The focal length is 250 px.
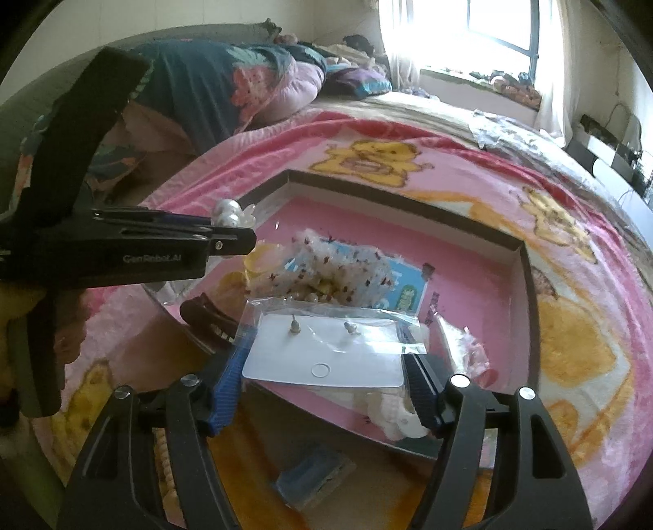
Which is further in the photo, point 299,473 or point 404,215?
point 404,215

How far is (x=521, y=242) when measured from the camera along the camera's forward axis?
208mm

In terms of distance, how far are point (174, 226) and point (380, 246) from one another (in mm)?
197

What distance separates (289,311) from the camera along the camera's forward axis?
11.7cm

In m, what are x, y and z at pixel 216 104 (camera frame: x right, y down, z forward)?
(-0.207, -0.311, 0.372)

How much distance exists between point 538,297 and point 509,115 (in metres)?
2.692

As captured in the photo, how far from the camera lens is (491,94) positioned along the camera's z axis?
1614 mm

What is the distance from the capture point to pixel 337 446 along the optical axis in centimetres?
12.7

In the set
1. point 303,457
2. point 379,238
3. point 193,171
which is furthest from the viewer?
point 193,171

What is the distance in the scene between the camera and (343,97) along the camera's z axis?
3.194ft

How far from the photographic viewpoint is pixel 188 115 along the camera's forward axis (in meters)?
0.350

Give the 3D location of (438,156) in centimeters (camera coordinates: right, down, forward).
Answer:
(23.5, -22.9, 44.3)

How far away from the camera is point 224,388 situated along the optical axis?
0.072 metres

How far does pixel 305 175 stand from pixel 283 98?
0.439 meters

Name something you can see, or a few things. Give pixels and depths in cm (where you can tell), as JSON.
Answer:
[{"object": "beaded string", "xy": [163, 449]}, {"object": "blue clip", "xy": [314, 475], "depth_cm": 9.5}, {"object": "clear bag", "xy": [331, 353]}]

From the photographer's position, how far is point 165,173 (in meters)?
0.464

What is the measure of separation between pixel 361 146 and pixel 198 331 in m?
0.457

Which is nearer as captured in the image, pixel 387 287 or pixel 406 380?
pixel 406 380
